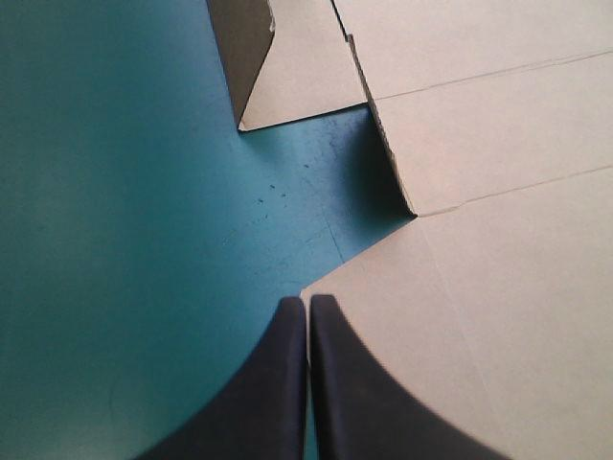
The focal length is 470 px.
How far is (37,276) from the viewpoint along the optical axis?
1.035 ft

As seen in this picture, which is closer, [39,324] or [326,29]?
[39,324]

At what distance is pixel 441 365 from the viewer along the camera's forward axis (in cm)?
29.1

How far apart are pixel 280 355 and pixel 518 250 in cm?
27.5

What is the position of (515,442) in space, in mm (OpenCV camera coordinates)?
(122, 135, 274)

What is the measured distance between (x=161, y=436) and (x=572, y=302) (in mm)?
265

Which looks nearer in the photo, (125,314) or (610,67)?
(125,314)

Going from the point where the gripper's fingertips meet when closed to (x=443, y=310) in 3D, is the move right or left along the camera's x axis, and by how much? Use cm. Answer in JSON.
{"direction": "right", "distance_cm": 8.8}

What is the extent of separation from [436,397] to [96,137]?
296 millimetres

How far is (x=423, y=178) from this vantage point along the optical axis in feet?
1.120

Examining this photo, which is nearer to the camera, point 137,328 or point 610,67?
point 137,328

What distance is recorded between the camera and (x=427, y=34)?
39.6cm

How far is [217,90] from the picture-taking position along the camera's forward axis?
1.234 ft

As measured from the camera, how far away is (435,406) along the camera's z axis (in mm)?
282

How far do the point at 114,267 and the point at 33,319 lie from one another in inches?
2.24

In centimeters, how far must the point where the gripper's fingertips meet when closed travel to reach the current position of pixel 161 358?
20.5

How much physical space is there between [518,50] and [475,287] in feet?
0.676

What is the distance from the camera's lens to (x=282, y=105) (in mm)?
369

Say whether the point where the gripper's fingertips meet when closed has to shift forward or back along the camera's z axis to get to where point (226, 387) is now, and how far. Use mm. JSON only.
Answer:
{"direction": "back", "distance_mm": 42}

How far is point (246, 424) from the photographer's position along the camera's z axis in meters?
0.066

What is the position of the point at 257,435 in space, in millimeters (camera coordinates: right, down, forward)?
(-6, 30, 63)

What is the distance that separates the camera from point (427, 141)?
1.162ft

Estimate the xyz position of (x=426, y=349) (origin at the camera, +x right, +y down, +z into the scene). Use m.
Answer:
(0.076, 0.088, 0.294)

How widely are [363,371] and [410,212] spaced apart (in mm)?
258

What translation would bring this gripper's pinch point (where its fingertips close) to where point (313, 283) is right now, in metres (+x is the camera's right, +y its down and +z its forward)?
(0.006, 0.019, 0.191)
